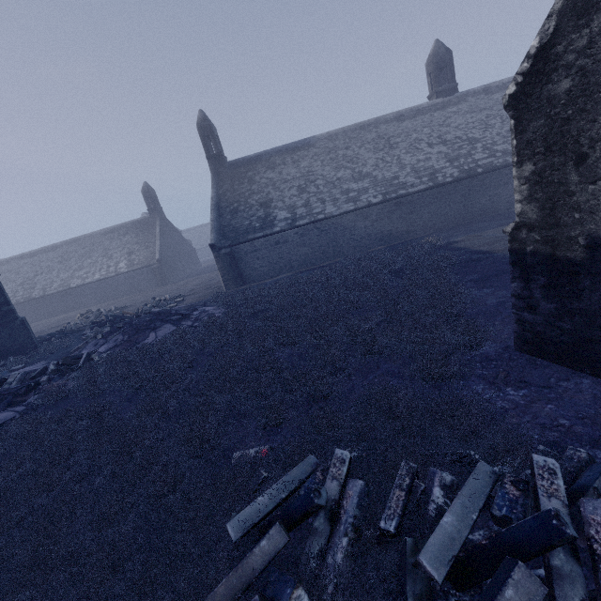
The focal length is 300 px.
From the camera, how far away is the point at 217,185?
23.2 m

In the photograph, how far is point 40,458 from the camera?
5828mm

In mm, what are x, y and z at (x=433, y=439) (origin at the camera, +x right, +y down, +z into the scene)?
(1614, 1683, 3650)

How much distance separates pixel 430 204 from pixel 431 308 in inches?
585

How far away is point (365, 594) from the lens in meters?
2.35

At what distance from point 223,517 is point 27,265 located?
2054 inches

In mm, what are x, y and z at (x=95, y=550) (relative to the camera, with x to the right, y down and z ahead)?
(-2246, 2739, 3289)

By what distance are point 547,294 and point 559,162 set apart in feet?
6.16

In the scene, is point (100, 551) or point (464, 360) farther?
point (464, 360)

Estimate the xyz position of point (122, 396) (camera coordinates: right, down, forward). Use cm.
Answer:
(-451, 244, 762)

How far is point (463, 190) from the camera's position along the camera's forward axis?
64.2 ft

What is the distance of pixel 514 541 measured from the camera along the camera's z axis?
232cm

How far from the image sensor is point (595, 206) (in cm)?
369

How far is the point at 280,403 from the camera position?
5410mm

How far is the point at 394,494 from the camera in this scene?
310 centimetres

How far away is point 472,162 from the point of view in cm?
1969

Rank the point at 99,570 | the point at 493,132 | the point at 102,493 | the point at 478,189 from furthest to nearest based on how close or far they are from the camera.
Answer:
the point at 493,132
the point at 478,189
the point at 102,493
the point at 99,570

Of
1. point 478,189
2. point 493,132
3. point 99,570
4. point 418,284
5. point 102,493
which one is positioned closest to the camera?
point 99,570

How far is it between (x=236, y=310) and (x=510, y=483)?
35.4ft

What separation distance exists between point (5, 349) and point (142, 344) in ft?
36.9

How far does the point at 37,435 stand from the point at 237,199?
1863cm

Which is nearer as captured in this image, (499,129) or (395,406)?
(395,406)
